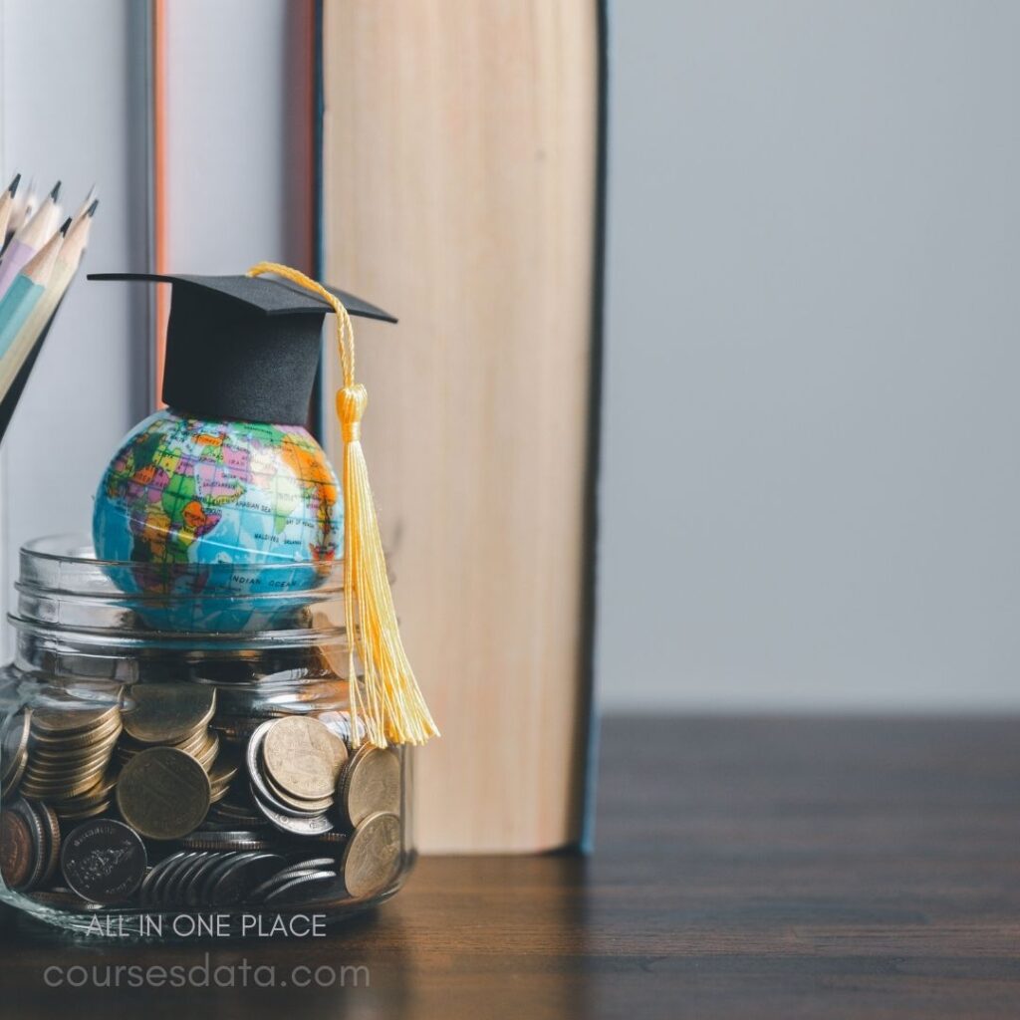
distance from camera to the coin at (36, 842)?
approximately 0.447m
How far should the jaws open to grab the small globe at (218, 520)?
approximately 0.060m
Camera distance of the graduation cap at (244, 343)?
approximately 0.462m
